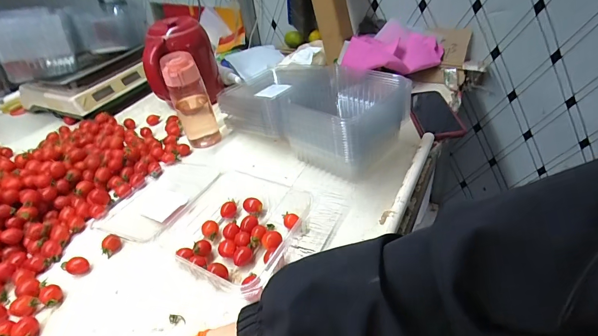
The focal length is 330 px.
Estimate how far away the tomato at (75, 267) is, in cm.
48.0
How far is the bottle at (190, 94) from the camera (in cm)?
65.9
